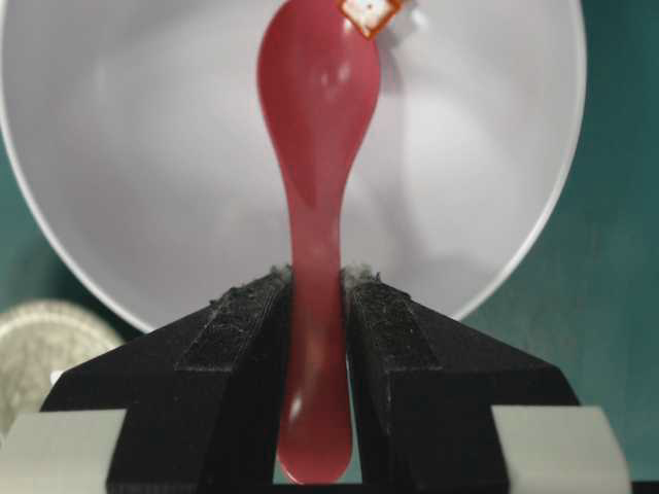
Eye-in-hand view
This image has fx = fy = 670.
How far is the surface at [571, 350] located from the surface at [50, 337]? In millimeters, please. Use a full sentence. From the surface at [571, 350] to the surface at [50, 337] it is 203 millimeters.
How far is the surface at [571, 350] from me, looking through this camera? In millimeters, please. Use a full sentence. The picture puts the surface at [571, 350] at a depth of 262 millimeters.
How far does the surface at [50, 337] lie from the point of view of this shot? In millimeters, please. Use a full sentence. In this image, the depth of the surface at [50, 337] is roughly 260 millimeters.
